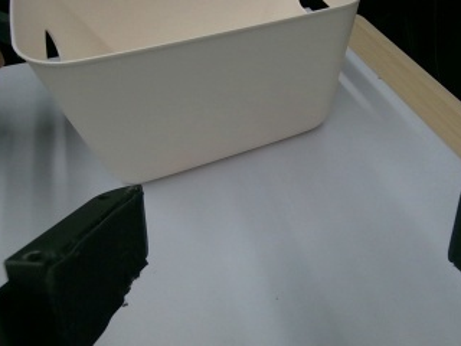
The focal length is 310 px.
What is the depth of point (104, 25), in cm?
34.2
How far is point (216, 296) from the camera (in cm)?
25.2
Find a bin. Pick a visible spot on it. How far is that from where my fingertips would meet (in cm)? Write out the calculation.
Where the fingertips would meet: pixel (290, 191), depth ≈ 11.2 cm
Bin: pixel (183, 80), depth ≈ 22.8 cm
Ahead = object depth − fingertip depth = 22.8 − 11.2 = 11.6 cm
Right of the fingertips ≈ -6.9 cm
Down from the fingertips ≈ -7.4 cm
Straight-line distance = √(ahead² + right² + down²) = √(11.6² + (-6.9)² + (-7.4)²) = 15.4 cm
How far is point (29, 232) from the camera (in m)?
0.281
